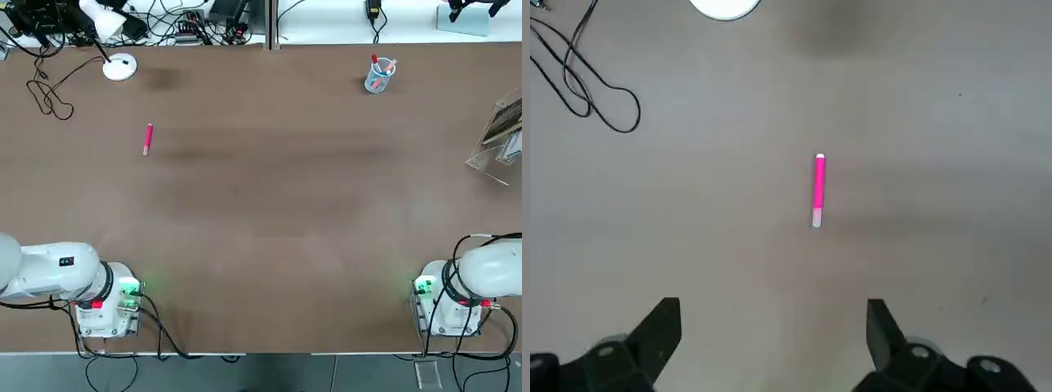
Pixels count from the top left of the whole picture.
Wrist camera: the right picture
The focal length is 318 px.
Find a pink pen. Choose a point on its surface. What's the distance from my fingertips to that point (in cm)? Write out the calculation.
Where the fingertips would meet: pixel (775, 303), depth ≈ 15.6 cm
Pink pen: pixel (820, 188), depth ≈ 57.5 cm
Forward = object depth − fingertip depth = 57.5 − 15.6 = 41.9 cm
Right of the fingertips ≈ 5.8 cm
Down from the fingertips ≈ -7.1 cm
Distance = √(forward² + right² + down²) = √(41.9² + 5.8² + (-7.1)²) = 42.9 cm
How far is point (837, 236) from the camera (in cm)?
60.0
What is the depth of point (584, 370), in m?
0.090
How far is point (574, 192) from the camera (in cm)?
59.0
